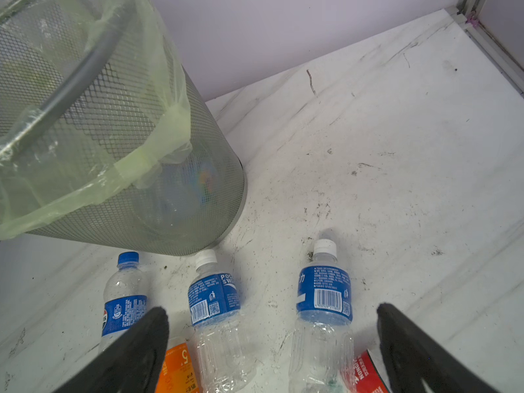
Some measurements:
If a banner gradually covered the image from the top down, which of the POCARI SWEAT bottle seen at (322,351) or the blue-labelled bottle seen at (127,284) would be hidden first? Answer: The blue-labelled bottle.
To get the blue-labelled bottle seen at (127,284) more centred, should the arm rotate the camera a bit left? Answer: Yes.
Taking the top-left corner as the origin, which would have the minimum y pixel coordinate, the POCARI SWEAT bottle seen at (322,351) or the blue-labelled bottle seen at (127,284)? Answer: The blue-labelled bottle.
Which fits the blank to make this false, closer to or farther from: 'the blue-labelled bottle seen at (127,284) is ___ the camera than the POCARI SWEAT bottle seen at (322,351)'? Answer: Closer to.
